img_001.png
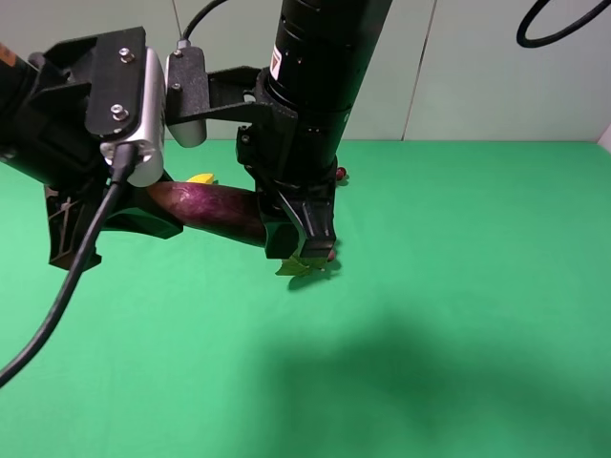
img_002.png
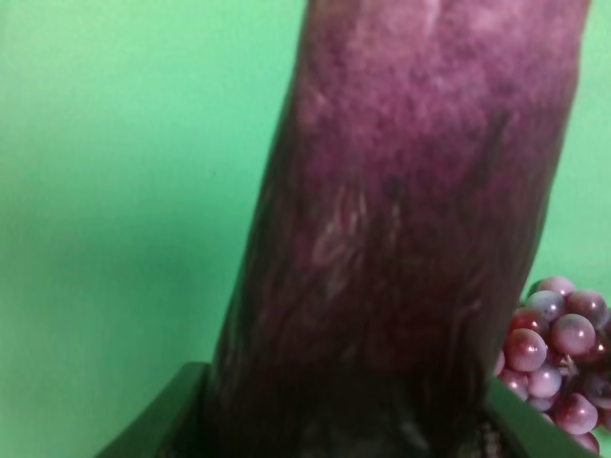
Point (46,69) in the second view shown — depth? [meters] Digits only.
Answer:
0.286
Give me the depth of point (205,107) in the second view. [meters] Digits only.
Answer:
0.294
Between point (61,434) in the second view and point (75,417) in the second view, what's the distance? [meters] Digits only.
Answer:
0.012
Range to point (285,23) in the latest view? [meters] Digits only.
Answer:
0.292
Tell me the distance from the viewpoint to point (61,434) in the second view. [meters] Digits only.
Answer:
0.310
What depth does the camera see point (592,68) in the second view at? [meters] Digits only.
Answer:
0.306
